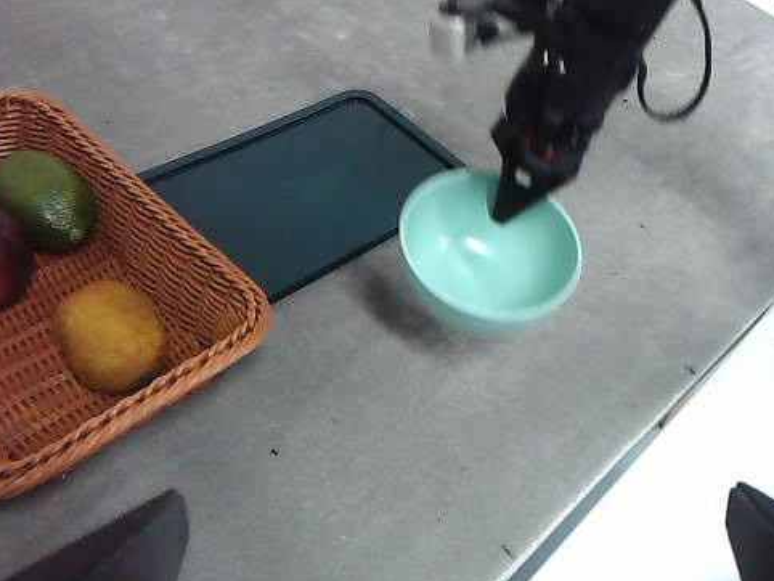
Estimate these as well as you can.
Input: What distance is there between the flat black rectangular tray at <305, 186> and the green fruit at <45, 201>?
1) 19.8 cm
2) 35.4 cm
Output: 1)
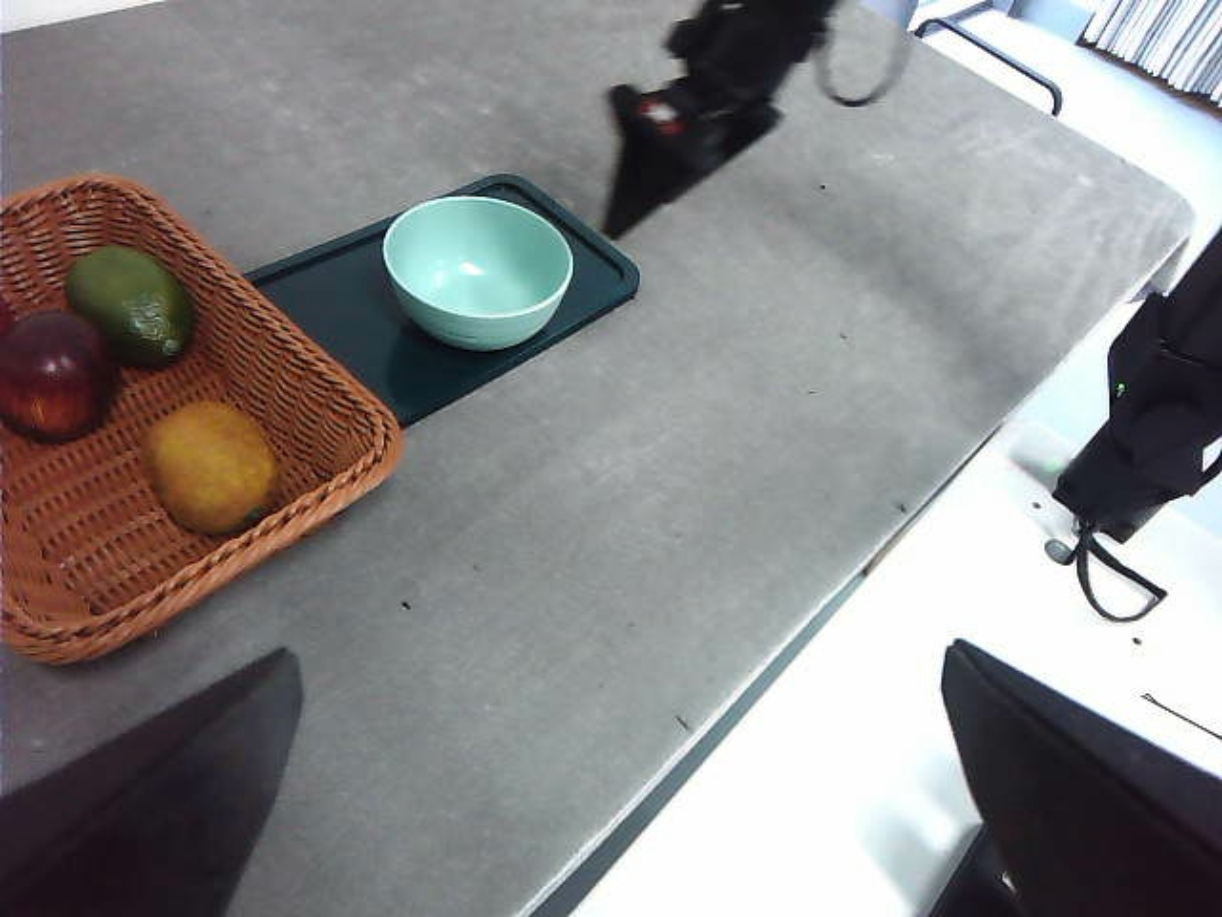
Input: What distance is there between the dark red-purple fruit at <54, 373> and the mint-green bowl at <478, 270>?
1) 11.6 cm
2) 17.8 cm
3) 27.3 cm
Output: 3)
